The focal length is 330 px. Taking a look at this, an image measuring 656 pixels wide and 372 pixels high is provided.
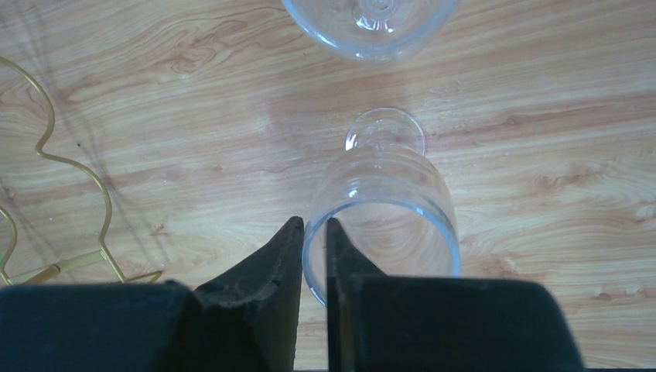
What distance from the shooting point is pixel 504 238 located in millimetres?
296

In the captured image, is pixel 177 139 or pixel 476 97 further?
pixel 177 139

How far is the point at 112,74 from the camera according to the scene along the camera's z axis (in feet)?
1.020

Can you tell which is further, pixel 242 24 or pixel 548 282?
pixel 548 282

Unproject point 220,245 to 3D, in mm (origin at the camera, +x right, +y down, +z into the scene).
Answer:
(-113, 66, 357)

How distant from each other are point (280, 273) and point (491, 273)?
284mm

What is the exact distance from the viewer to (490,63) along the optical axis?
250 millimetres

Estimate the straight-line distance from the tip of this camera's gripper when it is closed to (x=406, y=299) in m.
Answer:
0.117

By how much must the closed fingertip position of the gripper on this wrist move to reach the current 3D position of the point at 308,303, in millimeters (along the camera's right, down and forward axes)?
(-12, 112, 212)

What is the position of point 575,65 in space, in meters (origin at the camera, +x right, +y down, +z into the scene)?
(0.184, -0.087, 0.240)

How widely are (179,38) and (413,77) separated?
0.204 meters

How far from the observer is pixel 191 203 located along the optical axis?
1.132 feet

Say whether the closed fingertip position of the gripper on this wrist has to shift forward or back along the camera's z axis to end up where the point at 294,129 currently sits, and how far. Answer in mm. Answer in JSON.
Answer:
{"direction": "forward", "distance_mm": 148}

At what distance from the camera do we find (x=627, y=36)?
0.229 meters

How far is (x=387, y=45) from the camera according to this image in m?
0.259

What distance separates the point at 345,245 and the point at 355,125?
194 millimetres

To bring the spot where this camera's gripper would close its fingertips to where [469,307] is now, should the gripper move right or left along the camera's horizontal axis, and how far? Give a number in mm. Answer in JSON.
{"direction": "right", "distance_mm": 20}

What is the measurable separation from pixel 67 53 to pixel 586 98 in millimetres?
449

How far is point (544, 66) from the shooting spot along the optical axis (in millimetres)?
244

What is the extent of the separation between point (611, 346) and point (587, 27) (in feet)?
0.953

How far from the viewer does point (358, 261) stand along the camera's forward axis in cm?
9.3

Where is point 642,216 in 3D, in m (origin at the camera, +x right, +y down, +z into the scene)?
(0.259, 0.026, 0.268)

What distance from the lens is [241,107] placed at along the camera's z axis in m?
0.299

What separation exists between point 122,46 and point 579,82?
0.381m

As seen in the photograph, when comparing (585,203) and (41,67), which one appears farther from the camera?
(41,67)
